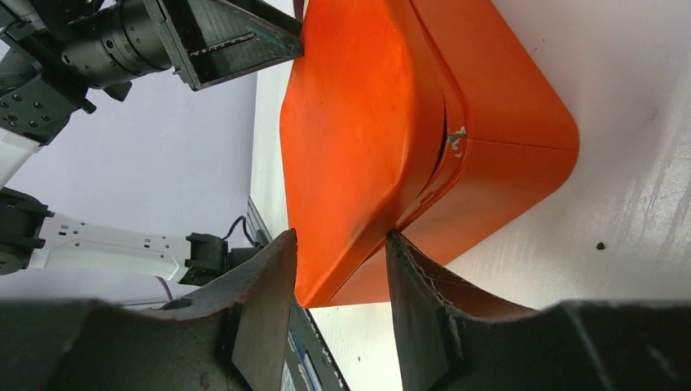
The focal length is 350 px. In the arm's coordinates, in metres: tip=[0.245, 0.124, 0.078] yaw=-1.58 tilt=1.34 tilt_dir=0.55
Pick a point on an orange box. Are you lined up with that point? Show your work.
Orange box: at (430, 132)
Where the gripper would land if it went straight down: (348, 236)
Error right in the image ~ 0.054 m
Error up in the image ~ 0.032 m
Image right, in the arm's axes = (cos(yaw), sin(yaw)) = (cos(-1.58), sin(-1.58)) = (-0.009, -1.000)
Image up, in the arm's axes = (-sin(yaw), cos(yaw)) = (1.000, -0.009)
Move = error right * image right + error up * image up = 0.054 * (-0.009, -1.000) + 0.032 * (1.000, -0.009) = (0.032, -0.054) m
Goal = tip + move = (0.245, 0.124) + (0.032, -0.054) = (0.277, 0.070) m
Length of the move = sqrt(0.032**2 + (-0.054)**2) = 0.063 m
Lined up (within 0.02 m)? 0.063 >= 0.02, so no
